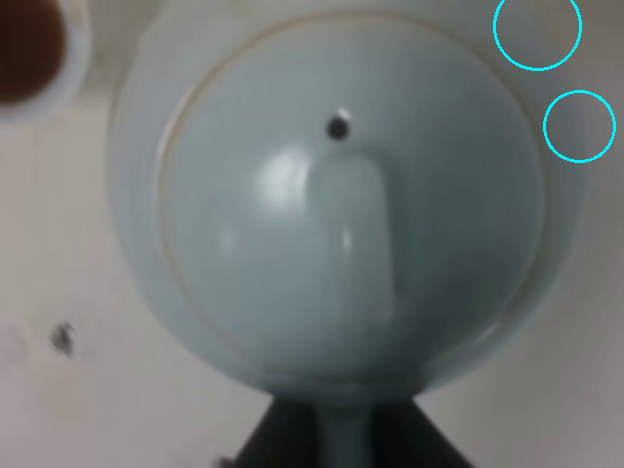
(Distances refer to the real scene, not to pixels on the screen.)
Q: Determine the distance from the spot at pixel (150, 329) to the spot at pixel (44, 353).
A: ~4.1 centimeters
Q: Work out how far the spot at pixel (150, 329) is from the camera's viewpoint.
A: ~24.5 centimeters
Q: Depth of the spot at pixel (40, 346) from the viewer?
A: ~23.4 centimeters
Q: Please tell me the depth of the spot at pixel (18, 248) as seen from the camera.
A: ~22.7 centimeters
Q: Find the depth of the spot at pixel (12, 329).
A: ~23.1 centimeters
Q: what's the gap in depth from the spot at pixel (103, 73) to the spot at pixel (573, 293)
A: ~7.8 centimeters
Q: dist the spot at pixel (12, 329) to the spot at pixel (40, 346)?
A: ~1.2 centimeters
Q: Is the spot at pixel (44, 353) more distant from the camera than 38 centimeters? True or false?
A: false
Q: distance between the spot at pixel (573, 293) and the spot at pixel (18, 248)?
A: ~25.6 centimeters
